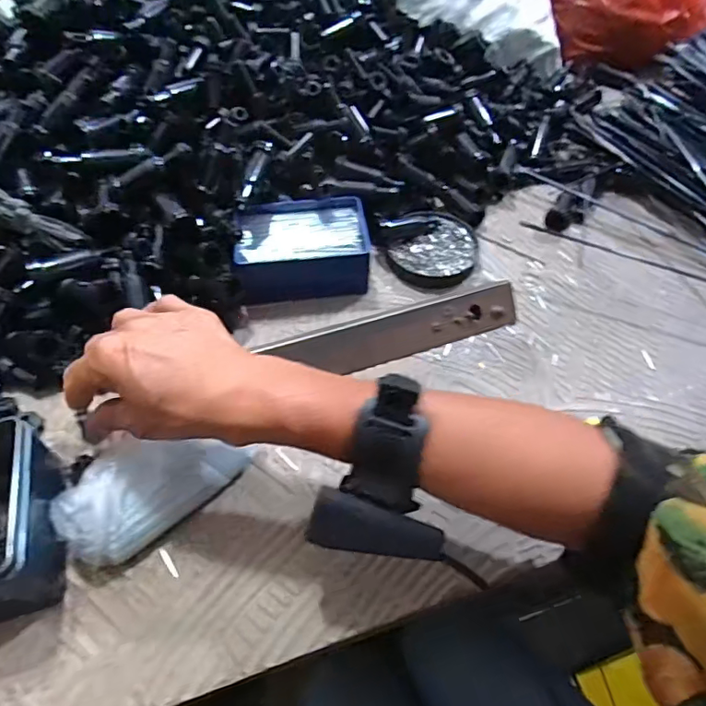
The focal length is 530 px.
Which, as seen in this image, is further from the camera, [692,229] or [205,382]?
[692,229]

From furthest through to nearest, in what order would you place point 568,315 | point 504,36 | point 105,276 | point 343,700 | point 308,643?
point 504,36 > point 343,700 > point 568,315 > point 105,276 > point 308,643

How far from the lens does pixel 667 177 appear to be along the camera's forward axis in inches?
20.75

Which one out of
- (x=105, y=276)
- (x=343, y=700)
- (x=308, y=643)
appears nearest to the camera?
(x=308, y=643)

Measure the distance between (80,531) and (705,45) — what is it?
2.361 ft

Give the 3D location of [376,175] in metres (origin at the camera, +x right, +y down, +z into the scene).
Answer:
(0.022, -0.163, 0.485)

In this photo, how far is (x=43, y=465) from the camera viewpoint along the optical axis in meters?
0.347

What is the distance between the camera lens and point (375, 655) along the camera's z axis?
51.8 centimetres

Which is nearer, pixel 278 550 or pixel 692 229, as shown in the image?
pixel 278 550

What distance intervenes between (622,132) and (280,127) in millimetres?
369

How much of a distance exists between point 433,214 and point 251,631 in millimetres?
381

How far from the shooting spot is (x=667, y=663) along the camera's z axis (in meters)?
0.222

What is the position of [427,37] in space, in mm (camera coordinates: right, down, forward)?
(81, -344, 572)

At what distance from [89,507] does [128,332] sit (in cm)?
10.9

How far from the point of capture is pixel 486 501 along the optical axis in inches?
10.13

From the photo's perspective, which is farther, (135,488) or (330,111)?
(330,111)

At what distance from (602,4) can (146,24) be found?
539 mm

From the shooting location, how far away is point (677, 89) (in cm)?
55.7

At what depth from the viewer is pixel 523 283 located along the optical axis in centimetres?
47.6

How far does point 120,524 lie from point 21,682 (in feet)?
0.296

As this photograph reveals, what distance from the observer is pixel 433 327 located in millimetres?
429

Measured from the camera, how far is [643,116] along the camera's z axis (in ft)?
1.849

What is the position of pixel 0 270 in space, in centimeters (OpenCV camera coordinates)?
(-26.7, -6.3, 41.0)
